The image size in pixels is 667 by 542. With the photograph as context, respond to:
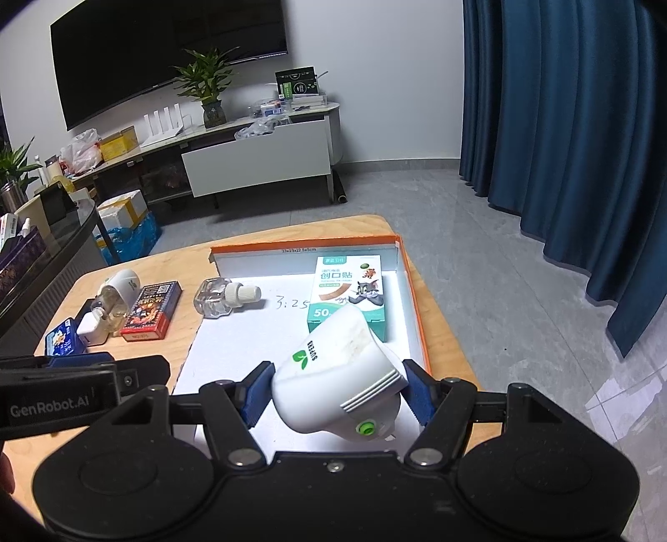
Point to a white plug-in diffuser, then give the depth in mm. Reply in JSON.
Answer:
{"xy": [340, 382], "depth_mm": 108}

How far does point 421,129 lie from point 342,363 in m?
1.74

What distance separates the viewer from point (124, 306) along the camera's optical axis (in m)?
0.33

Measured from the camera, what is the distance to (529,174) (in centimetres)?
107.3

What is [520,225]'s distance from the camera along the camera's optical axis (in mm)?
1164

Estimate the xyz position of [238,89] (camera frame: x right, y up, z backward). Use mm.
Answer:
(-501, 1040, -1289)

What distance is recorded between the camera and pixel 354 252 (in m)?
0.35

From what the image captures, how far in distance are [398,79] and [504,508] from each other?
1728mm

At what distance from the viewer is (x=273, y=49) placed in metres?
1.13

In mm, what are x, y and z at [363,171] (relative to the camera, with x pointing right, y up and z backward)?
(152, 685, -1662)

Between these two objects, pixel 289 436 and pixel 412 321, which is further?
pixel 412 321

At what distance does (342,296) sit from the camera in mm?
293

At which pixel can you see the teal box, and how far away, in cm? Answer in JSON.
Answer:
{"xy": [348, 288], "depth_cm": 30.0}

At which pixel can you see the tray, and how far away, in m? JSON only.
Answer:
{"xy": [411, 288], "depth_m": 0.272}

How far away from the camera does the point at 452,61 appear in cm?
121.8

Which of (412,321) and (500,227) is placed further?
(500,227)

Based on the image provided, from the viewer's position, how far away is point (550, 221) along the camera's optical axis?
0.97 meters

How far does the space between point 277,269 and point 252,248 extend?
0.129ft

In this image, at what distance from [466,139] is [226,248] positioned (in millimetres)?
1503

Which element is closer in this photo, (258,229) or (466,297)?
(466,297)
